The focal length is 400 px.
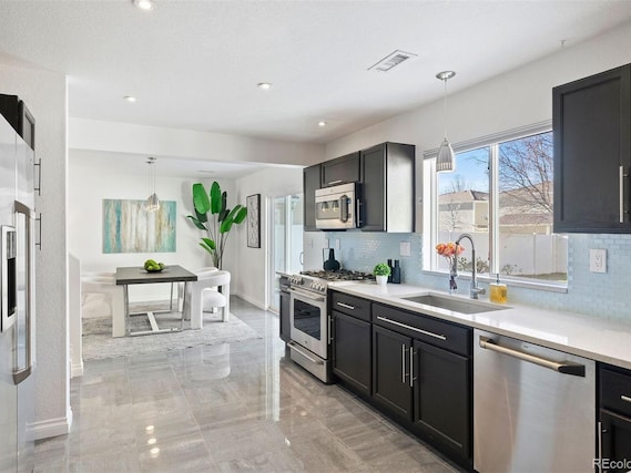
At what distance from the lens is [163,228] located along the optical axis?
25.1ft

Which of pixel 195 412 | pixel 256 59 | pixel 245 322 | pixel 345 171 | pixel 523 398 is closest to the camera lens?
pixel 523 398

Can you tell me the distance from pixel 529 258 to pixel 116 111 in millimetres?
3618

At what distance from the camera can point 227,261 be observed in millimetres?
8410

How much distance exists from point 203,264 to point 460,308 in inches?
239

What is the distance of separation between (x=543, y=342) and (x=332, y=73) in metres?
2.09

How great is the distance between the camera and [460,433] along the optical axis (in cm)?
230

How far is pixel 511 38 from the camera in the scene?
2299mm

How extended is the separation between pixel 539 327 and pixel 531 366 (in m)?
0.25

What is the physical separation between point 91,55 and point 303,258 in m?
3.78

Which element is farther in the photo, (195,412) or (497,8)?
(195,412)

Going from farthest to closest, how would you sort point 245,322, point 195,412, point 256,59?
point 245,322 > point 195,412 > point 256,59

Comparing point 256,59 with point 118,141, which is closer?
point 256,59

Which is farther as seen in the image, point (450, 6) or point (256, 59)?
point (256, 59)

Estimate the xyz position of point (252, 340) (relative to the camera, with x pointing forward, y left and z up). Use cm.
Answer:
(502, 79, -130)

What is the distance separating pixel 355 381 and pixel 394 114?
242 centimetres

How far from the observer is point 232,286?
8.53 metres

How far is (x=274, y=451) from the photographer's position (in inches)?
100.0

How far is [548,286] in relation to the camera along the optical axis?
2.56 metres

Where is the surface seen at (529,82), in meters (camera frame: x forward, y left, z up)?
(2.68, -1.40, 1.01)

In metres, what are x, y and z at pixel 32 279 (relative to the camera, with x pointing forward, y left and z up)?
(2.11, 1.50, -0.23)

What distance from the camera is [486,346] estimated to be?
212cm

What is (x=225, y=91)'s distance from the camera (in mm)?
3165
